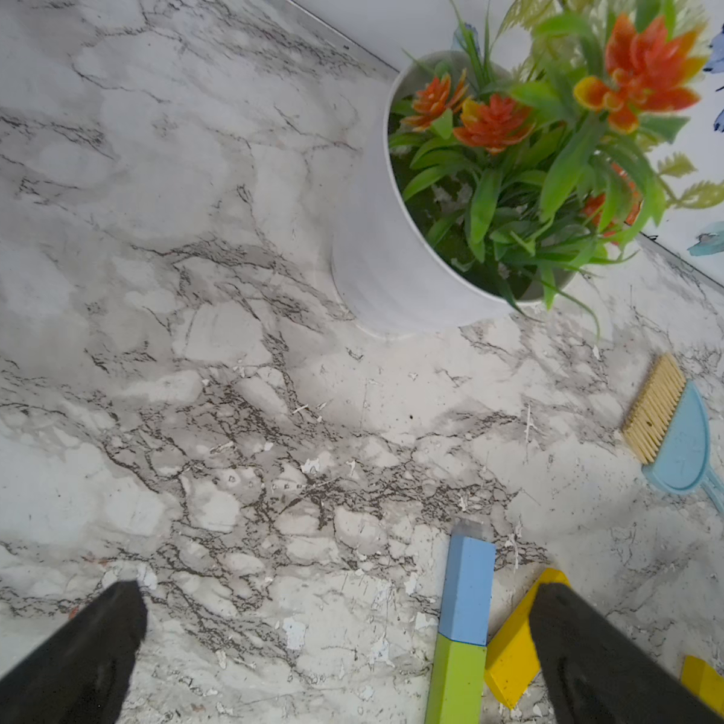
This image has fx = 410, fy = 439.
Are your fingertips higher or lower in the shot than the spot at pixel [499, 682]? higher
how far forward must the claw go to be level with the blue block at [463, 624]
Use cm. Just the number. 10.4
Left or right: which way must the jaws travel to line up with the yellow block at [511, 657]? right
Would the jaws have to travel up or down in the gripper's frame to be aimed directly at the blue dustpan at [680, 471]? down
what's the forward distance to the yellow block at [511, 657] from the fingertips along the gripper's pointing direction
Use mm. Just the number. 100
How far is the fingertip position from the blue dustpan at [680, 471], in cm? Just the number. 44.9
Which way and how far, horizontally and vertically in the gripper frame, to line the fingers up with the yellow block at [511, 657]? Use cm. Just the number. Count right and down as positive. [+12.0, +19.9]
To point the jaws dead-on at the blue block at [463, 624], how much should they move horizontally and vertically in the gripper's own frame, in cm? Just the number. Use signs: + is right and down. [+8.5, +17.2]
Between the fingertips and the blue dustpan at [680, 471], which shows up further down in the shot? the fingertips
